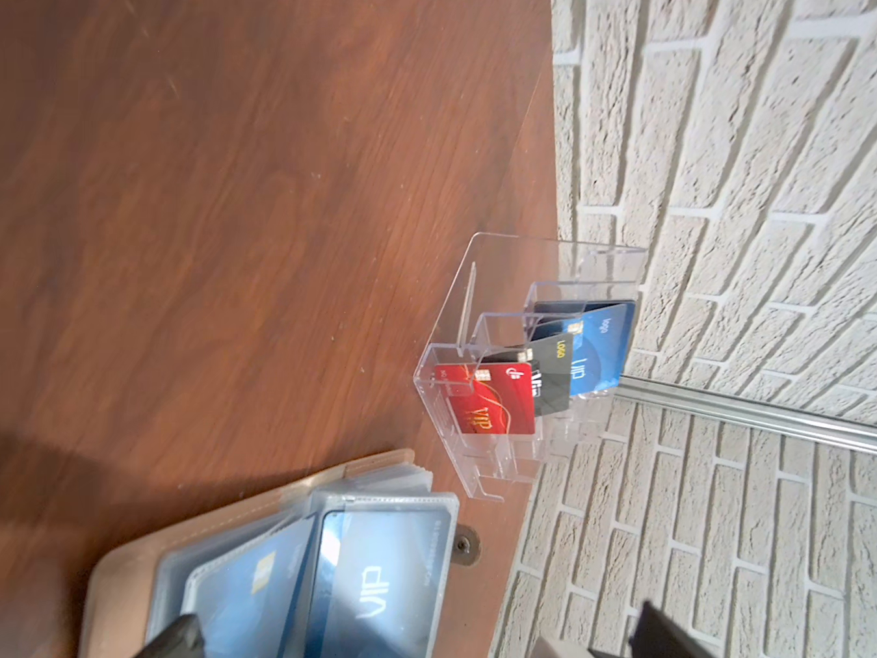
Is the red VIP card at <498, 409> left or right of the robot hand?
Right
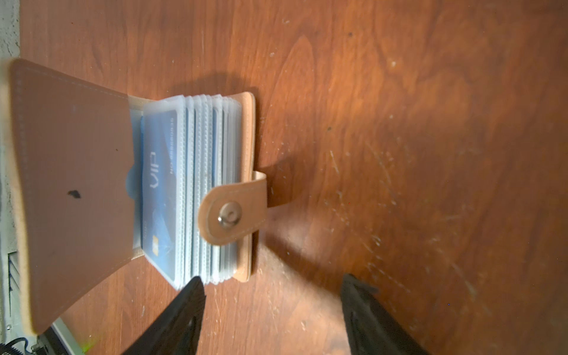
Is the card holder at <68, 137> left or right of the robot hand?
Left
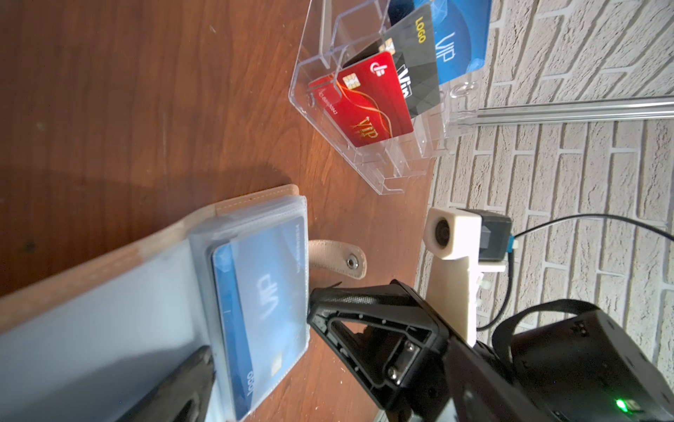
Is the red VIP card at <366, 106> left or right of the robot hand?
Right
